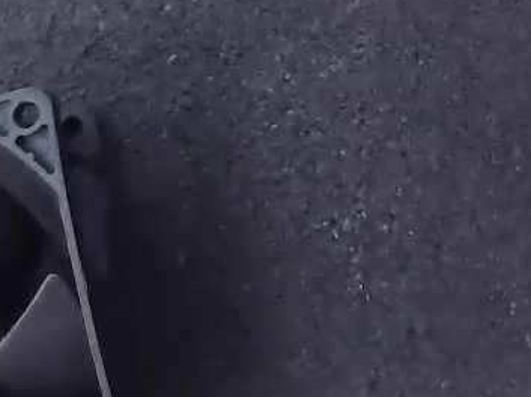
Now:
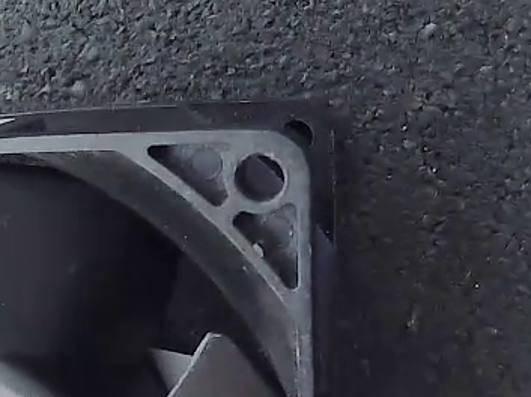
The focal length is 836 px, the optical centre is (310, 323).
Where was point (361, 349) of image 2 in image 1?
[146, 283]
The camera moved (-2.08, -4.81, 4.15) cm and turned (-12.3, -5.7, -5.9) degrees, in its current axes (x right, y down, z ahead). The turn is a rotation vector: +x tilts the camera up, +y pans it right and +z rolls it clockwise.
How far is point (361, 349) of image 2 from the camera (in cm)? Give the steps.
Same point in image 1: (146, 283)
Lens distortion: small
With the camera's turn undone = (146, 283) rotated by (12.3, 5.7, 5.9) degrees = (241, 87)
Shift in y = 87 − 349 = -262 px
Pixels from centre = 87 − 323 = -236 px
Depth = (focal length × move down − pixels from centre × move ahead) ÷ shift = (836 × (-4.81) − (-236) × 4.15) ÷ (-262) = (-4021.16 − (-979.4)) ÷ (-262) = -3041.76 ÷ (-262) = 11.6 cm
